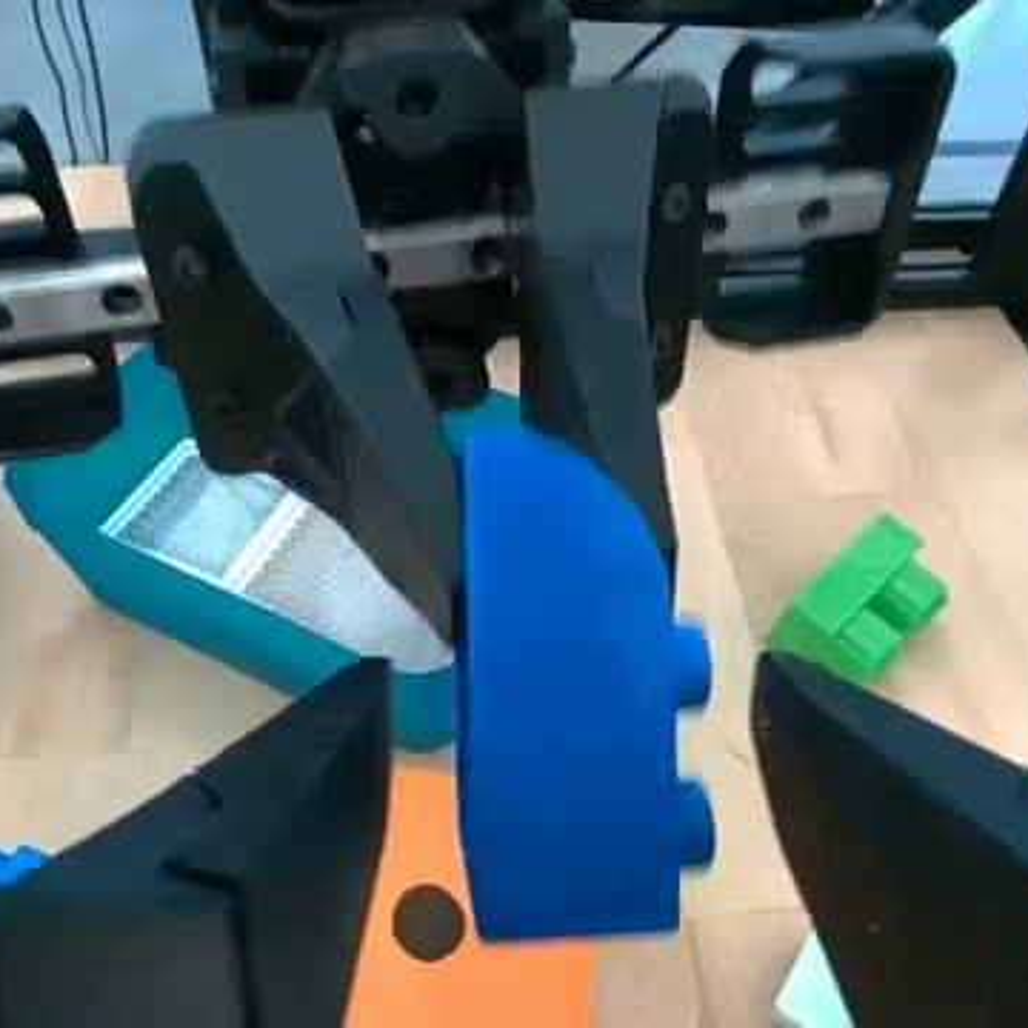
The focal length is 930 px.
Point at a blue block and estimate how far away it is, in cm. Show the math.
Position in the image: (583, 818)
Endpoints: (578, 456), (587, 936)
Size in the image = sqrt((587 - 578)^2 + (936 - 456)^2) = 480 px
Actual size ≈ 4.4 cm
Distance = focal length * actual size / size in the image = 930 * 4.4 / 480 = 8.5 cm
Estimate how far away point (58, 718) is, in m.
0.338
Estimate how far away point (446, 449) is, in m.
0.110
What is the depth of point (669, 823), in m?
0.084
